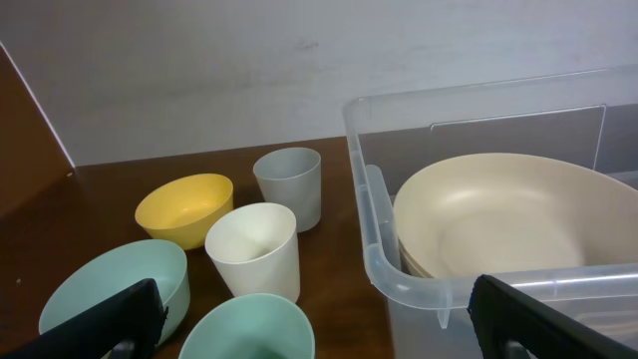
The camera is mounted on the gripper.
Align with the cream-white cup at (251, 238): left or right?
Left.

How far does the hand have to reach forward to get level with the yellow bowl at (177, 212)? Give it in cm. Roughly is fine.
Approximately 31 cm.

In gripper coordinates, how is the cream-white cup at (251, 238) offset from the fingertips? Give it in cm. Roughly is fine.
Left by 7 cm, down by 11 cm, forward by 18 cm.

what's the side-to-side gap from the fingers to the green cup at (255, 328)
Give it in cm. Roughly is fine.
Left by 4 cm.

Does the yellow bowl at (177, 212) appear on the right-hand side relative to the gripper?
No.

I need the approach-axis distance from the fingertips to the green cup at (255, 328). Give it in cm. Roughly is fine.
Approximately 8 cm.

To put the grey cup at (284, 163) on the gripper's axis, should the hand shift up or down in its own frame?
Down.

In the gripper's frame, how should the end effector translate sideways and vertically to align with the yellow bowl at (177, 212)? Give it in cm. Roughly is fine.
Left by 20 cm, down by 16 cm.

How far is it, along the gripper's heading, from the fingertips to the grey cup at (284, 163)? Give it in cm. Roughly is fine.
Approximately 29 cm.

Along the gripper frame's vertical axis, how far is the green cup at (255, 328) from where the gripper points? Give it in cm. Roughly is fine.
Down by 11 cm.

